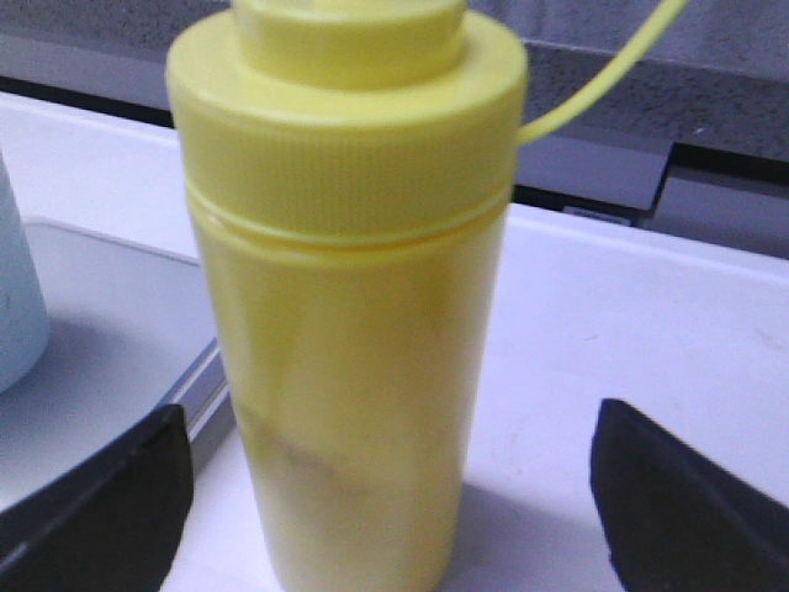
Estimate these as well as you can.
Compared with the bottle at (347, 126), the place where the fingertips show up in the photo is lower.
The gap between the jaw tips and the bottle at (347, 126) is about 62 mm.
